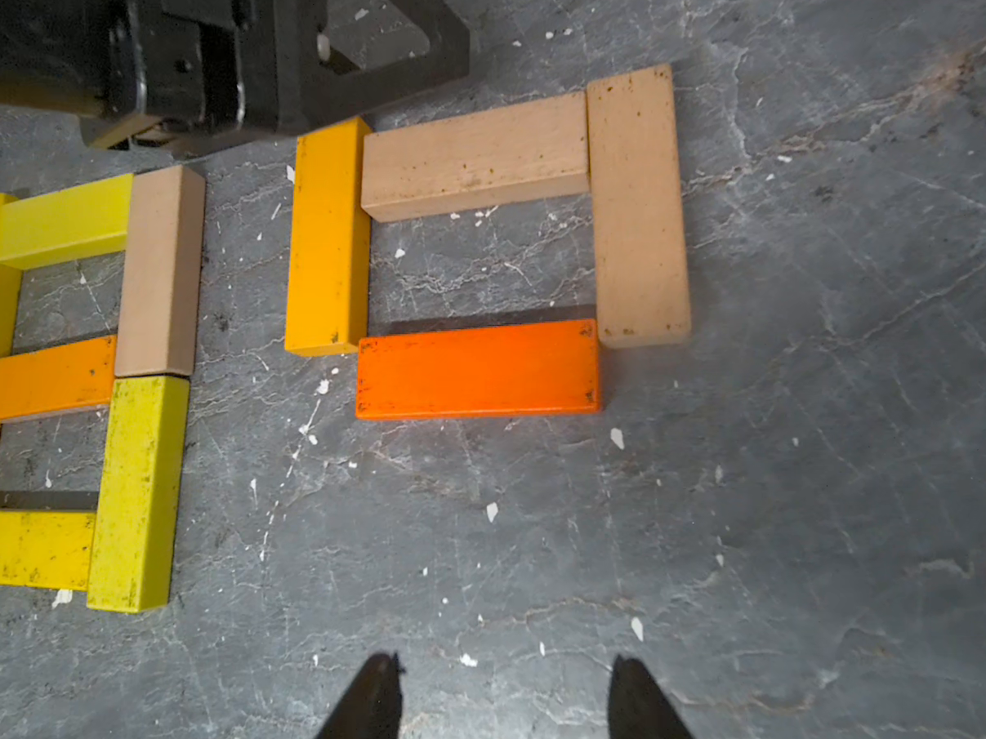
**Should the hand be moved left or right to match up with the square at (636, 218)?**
right

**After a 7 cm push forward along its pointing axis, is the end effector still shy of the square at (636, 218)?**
yes

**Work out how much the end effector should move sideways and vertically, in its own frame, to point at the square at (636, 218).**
4.1 cm right, 4.8 cm up

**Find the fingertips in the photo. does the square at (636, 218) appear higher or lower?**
higher

